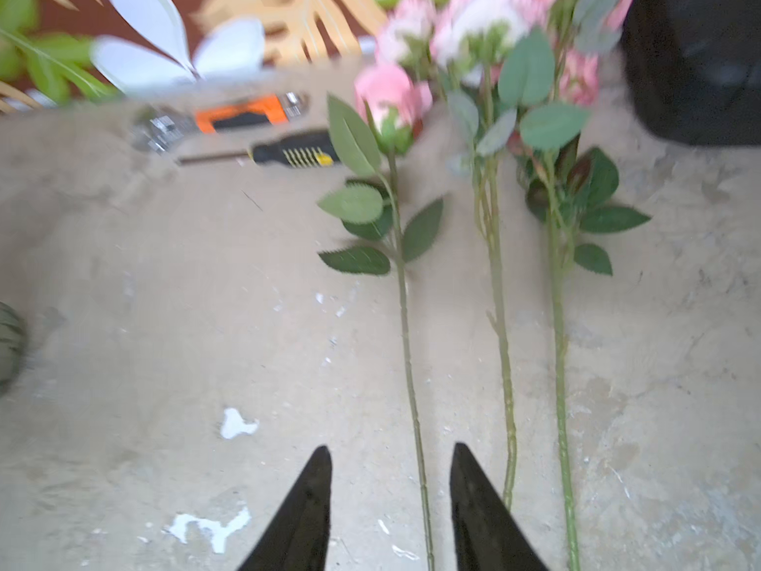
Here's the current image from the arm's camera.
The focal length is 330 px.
Name the object, the stem @ (397,230) or the screwdriver @ (302,150), that is farther from the gripper's fingertips.
screwdriver

From the gripper's fingertips, is the pink flower @ (411,20) farther than 700mm away in a straight line? Yes or no?
no

